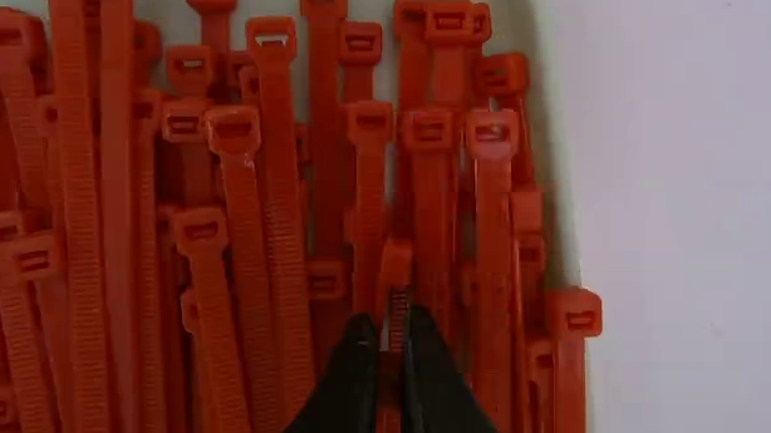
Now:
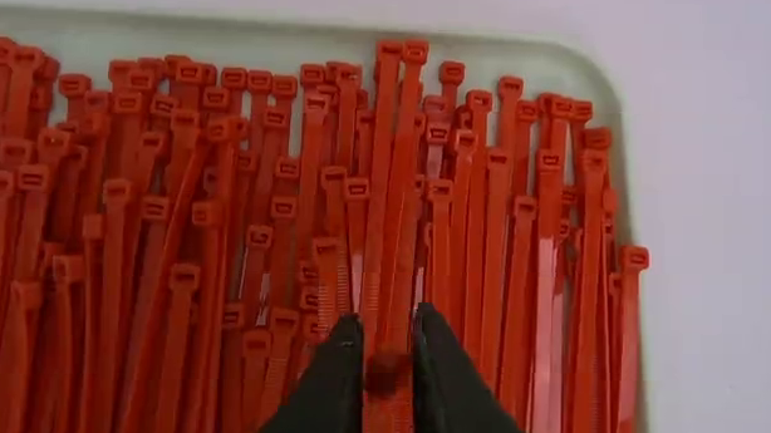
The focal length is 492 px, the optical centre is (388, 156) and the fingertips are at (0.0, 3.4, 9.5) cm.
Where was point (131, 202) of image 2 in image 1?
out of view
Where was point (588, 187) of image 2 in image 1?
[480, 189]
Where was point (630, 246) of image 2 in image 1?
[567, 296]
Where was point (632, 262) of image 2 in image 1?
[571, 328]
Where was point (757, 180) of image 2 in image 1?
out of view
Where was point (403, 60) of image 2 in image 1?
out of view
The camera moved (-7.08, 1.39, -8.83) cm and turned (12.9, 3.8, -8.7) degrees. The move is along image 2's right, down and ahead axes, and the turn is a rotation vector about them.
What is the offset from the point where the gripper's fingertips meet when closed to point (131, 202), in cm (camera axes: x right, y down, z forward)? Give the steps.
Same point in image 1: out of view, so can't triangulate
Depth ~ 15.9 cm
Right of the camera = (x - centre x) * depth / focal length = (131 - 388) * 15.9 / 492 = -8.3 cm
Down from the camera = (y - centre y) * depth / focal length = (202 - 156) * 15.9 / 492 = 1.5 cm
From the fingertips = (right, down, depth) - fingertips = (-8.3, 1.5, 15.9) - (0.0, 3.4, 9.5) = (-8.3, -1.9, 6.4) cm
Between the fingers? no
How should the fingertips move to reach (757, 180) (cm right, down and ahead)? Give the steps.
Same point in image 1: out of view, so can't triangulate
Depth ~ 20.8 cm
Right of the camera ~ 15.8 cm
Down from the camera ~ 1.0 cm
From the fingertips = (right, down, depth) - fingertips = (15.8, 1.0, 20.8) - (0.0, 3.4, 9.5) = (15.8, -2.4, 11.3) cm
Between the fingers? no
